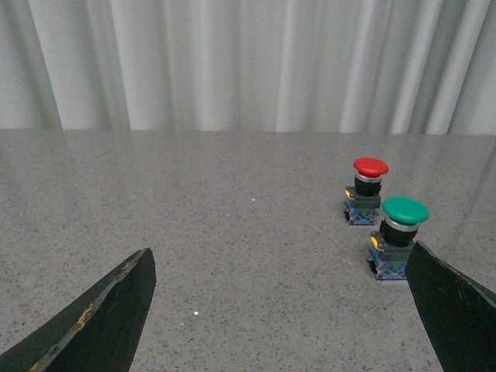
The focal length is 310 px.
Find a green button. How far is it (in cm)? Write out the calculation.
Location: (407, 211)
Edges: (384, 210), (428, 210)
Size in pixels = 428 - 384 = 44 px
Physical size ≈ 3.7 cm
Depth = focal length × physical size / size in pixels = 310 × 3.7 / 44 = 26.1 cm
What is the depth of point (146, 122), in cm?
67.0
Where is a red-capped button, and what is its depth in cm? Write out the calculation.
Location: (369, 167)
Edges: (355, 167), (387, 167)
Size in pixels = 387 - 355 = 32 px
Physical size ≈ 3.5 cm
Depth = focal length × physical size / size in pixels = 310 × 3.5 / 32 = 33.9 cm
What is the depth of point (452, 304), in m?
0.080
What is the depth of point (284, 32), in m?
0.582
